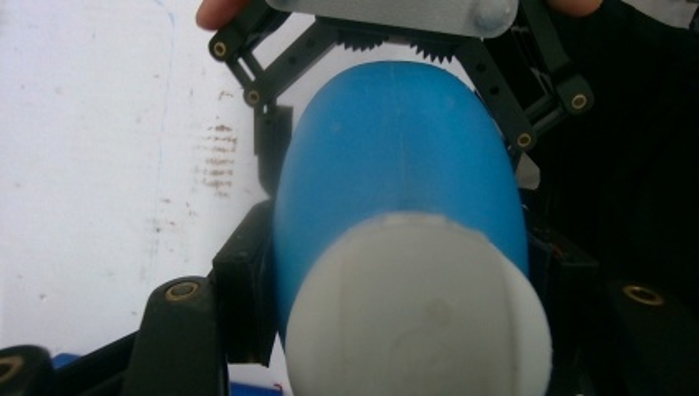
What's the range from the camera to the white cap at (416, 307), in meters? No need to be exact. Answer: About 0.06 meters
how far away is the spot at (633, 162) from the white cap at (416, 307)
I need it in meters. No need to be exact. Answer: About 0.47 meters
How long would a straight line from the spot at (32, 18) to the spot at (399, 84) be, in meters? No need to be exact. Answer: About 0.46 meters
